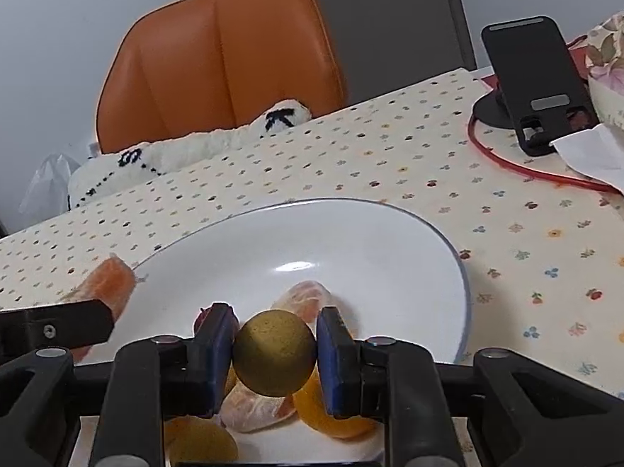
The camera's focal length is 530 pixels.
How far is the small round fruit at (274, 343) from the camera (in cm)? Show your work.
True size ≈ 2.2 cm
Endpoints: (274, 309), (274, 397)
Size in pixels = 397 − 309 = 88 px
Depth = focal length × true size ÷ size in pixels = 530 × 2.2 ÷ 88 = 13.2 cm
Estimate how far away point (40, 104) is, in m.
1.73
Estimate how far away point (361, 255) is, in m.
0.27
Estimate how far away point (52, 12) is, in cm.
160.2
